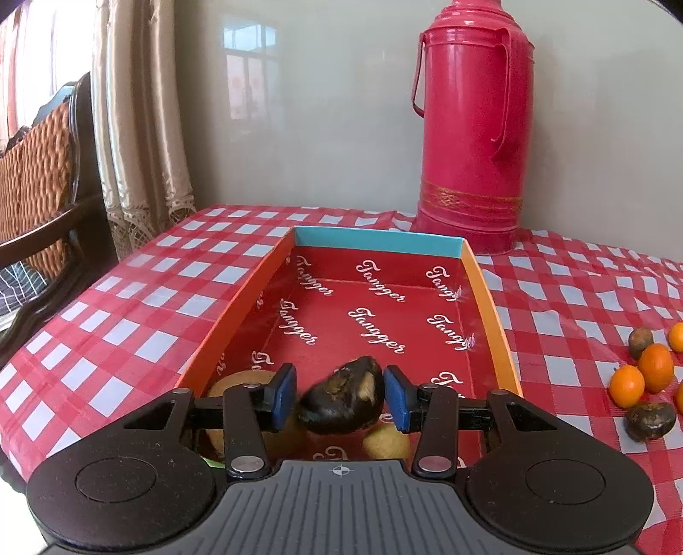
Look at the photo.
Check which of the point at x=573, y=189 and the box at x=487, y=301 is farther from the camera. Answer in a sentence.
Between the point at x=573, y=189 and the box at x=487, y=301, the greater distance from the camera belongs to the point at x=573, y=189.
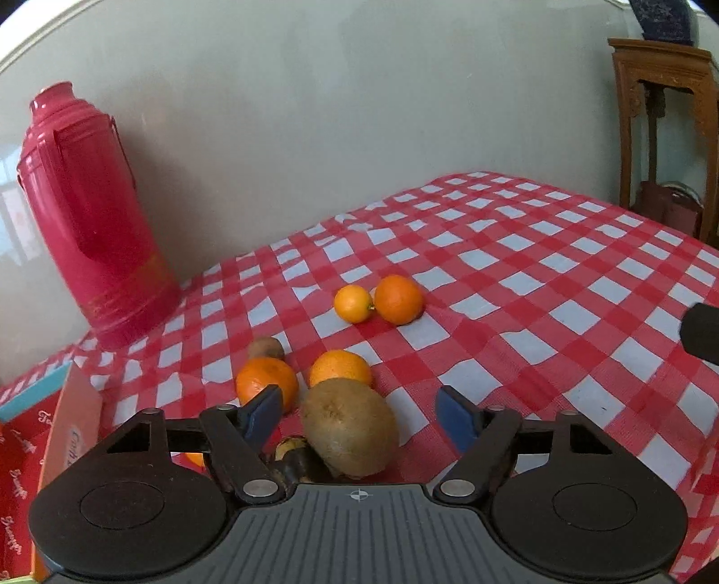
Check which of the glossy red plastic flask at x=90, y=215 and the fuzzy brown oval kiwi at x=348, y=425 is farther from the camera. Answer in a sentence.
Between the glossy red plastic flask at x=90, y=215 and the fuzzy brown oval kiwi at x=348, y=425, the greater distance from the camera belongs to the glossy red plastic flask.
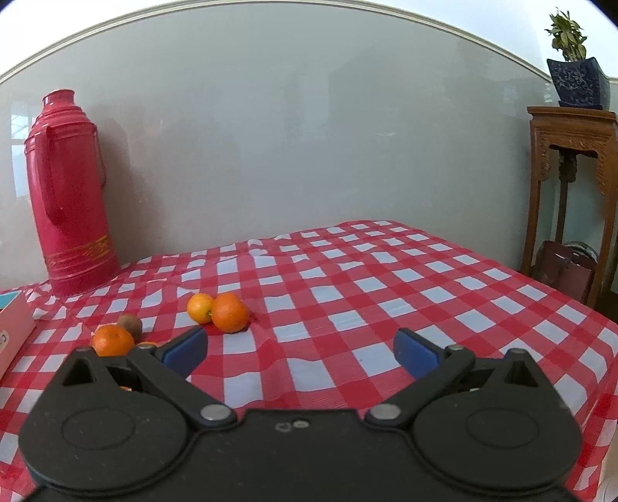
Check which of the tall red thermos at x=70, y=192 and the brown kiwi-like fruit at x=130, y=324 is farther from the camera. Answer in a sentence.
Between the tall red thermos at x=70, y=192 and the brown kiwi-like fruit at x=130, y=324, the greater distance from the camera belongs to the tall red thermos.
